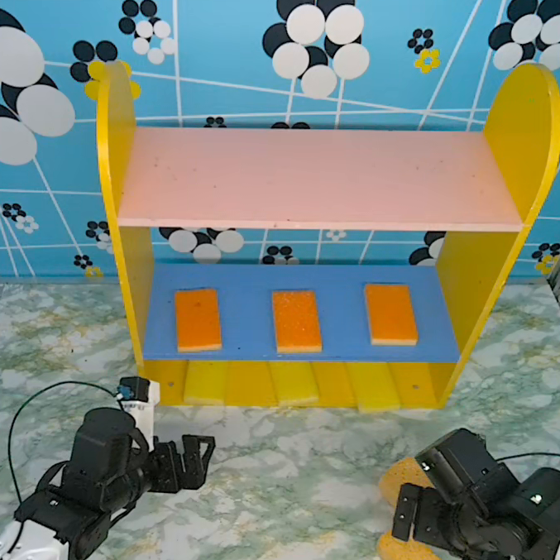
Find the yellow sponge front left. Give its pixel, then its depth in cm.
(206, 382), 104.6 cm
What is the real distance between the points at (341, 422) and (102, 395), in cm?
41.2
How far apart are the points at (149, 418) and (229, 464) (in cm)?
26.4
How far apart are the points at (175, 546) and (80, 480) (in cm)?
30.2
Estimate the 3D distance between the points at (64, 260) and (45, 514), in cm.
72.8
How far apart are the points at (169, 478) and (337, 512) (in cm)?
30.9
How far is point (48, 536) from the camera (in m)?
0.583
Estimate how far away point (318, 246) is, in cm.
121.4
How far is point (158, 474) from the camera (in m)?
0.755
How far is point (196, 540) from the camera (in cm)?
90.1
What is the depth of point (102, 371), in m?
1.098
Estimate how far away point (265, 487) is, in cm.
95.3
